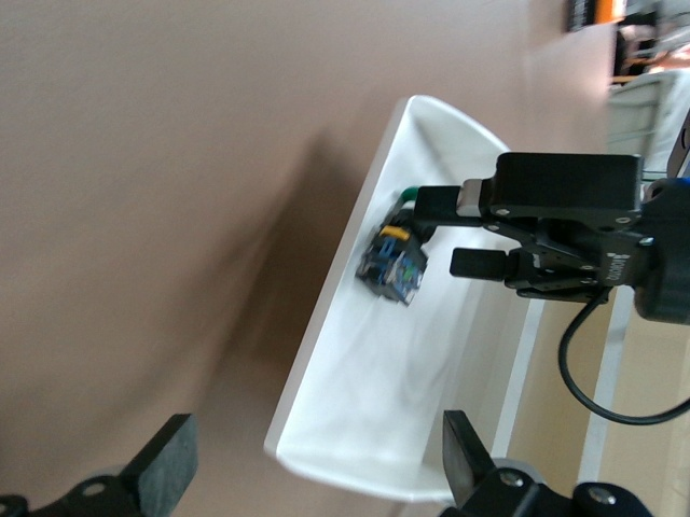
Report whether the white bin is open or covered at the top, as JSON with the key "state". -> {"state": "open"}
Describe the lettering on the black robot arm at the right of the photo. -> It has small, light-coloured lettering printed on its black surface.
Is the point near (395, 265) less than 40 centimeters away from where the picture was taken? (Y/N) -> Y
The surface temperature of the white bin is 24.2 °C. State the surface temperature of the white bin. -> The surface temperature of the white bin is 24.2 °C.
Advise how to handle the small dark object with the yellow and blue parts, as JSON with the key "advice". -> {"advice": "Grip it gently by its sturdy outer body, avoid squeezing the small exposed parts, and lift it clear of the bin's walls."}
